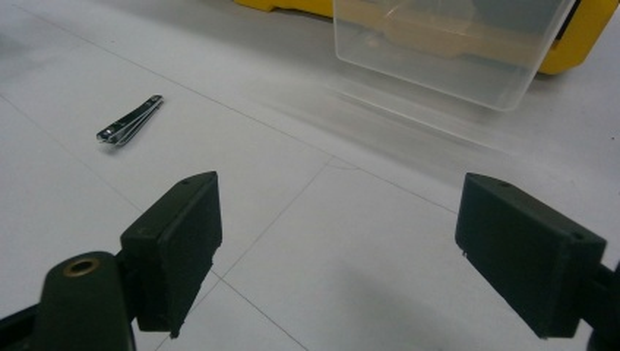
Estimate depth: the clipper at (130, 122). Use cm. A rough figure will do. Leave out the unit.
22

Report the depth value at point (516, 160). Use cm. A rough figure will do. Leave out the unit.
18

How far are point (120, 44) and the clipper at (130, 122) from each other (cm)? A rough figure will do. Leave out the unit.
15

